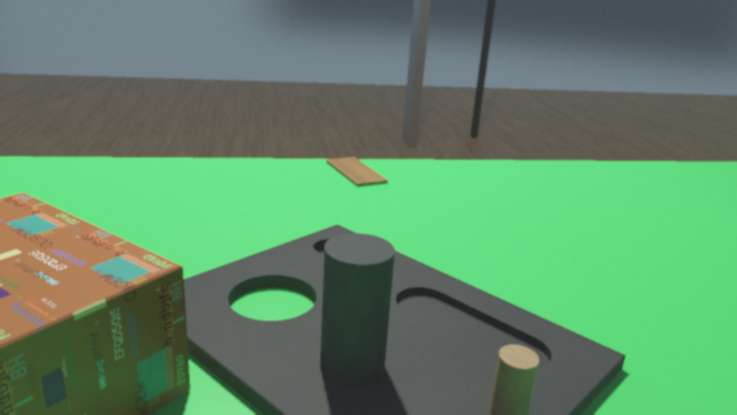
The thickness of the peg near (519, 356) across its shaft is 0.6 inches.
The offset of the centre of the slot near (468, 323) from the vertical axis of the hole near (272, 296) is 4.2 inches.
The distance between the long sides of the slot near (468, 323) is 1.2 inches.
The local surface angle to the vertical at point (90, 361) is 0 degrees.
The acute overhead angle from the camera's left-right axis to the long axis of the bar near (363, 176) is 63 degrees.
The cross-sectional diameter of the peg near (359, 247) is 1.2 inches.
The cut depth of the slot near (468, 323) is 0.2 inches.
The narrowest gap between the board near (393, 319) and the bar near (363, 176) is 3.9 inches.
